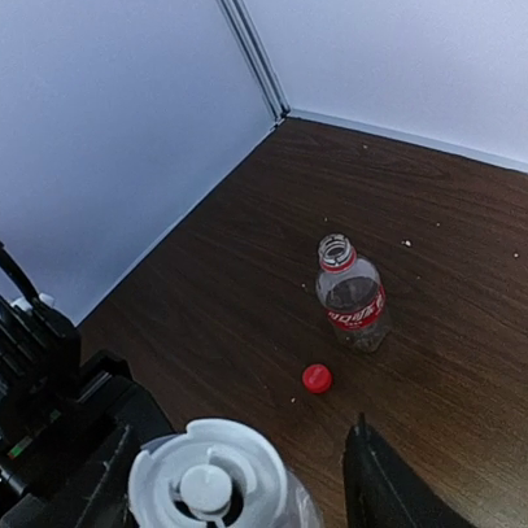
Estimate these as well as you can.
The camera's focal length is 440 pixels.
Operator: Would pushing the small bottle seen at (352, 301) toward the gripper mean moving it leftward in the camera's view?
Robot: yes
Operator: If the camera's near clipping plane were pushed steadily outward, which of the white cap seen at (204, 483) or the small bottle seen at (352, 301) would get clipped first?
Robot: the white cap
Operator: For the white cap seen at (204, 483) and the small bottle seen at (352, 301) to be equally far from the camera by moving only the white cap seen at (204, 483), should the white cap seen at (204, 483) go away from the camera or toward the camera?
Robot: away from the camera
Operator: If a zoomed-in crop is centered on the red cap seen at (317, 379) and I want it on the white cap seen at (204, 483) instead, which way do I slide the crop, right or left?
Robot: left
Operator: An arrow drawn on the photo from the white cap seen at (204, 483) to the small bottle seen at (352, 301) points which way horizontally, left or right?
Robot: right
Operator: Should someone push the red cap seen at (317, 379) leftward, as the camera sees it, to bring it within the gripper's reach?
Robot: yes
